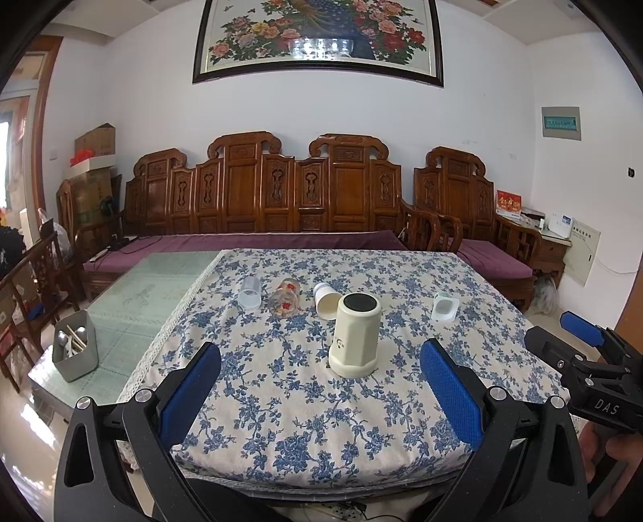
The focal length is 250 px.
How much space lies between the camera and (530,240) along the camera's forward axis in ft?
3.856

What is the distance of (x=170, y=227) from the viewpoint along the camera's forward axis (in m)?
1.556

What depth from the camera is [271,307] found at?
60.3cm

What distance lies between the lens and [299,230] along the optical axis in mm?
1582

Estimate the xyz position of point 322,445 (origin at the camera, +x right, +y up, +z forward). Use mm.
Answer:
(2, -246, 288)

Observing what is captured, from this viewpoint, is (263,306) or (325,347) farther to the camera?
(263,306)

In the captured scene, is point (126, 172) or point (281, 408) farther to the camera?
point (126, 172)

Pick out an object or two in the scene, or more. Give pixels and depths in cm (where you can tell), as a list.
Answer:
- blue floral tablecloth [306, 402]: 36.1 cm
- clear plastic cup [250, 292]
- white square tub [444, 306]: 55.2 cm
- grey utensil holder [75, 351]
- cream faceted cup [355, 336]: 37.5 cm
- white paper cup [326, 300]: 55.4 cm

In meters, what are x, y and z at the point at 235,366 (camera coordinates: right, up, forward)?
(-0.161, -0.176, 0.423)

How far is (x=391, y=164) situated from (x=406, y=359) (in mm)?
1425

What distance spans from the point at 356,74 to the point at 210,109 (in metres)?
1.060

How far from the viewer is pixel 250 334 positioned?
511 millimetres

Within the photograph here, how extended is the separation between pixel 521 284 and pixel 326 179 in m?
1.389

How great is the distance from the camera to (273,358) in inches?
17.70

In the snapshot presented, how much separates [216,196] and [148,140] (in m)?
0.857

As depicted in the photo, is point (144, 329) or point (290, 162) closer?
point (144, 329)

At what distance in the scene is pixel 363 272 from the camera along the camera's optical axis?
0.801 m

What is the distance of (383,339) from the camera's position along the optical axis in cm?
50.6
